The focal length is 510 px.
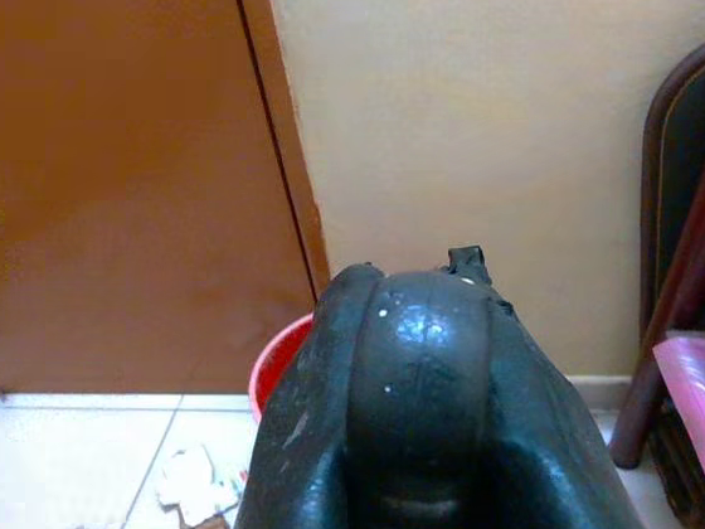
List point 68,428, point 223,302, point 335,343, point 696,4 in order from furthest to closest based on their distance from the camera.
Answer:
point 68,428 → point 223,302 → point 696,4 → point 335,343

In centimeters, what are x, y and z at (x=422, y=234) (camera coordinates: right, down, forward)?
(9.9, -4.3, 72.9)

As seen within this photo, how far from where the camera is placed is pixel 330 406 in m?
0.061

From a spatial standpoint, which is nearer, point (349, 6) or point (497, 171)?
point (349, 6)

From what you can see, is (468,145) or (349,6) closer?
(349,6)

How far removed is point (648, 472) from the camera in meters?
0.811

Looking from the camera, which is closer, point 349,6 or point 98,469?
point 349,6

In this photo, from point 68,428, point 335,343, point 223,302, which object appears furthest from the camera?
point 68,428

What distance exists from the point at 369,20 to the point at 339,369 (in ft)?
1.859

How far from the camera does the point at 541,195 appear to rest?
25.92 inches

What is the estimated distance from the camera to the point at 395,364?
0.058 metres

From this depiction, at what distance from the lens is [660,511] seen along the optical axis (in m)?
0.767

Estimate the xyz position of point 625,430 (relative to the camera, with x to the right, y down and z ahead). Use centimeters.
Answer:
(41.2, 25.0, 77.1)

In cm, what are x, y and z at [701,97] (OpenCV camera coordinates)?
(35.3, -16.9, 50.7)

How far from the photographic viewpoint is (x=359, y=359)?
0.201ft

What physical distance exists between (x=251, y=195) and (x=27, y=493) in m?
0.703

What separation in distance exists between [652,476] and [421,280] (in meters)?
0.934

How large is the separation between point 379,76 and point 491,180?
19.5 centimetres

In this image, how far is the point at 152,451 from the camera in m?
0.975

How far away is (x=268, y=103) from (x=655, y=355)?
554mm

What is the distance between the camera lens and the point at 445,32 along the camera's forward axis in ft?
1.806

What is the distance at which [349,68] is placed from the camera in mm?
594

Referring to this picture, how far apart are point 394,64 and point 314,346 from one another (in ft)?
1.869
